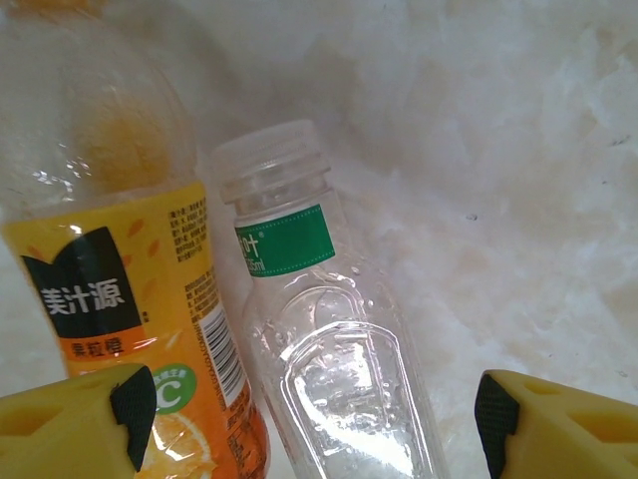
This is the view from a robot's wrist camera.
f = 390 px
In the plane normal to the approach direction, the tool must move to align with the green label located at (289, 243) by 0.9 cm left and 1.5 cm up.
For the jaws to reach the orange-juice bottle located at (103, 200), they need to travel 5.7 cm left, 3.6 cm up and 3.0 cm forward.
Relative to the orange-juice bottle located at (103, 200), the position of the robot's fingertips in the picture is lower.
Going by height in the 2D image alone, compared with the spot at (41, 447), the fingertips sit higher.
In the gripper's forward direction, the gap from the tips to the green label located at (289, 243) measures 4.6 cm.
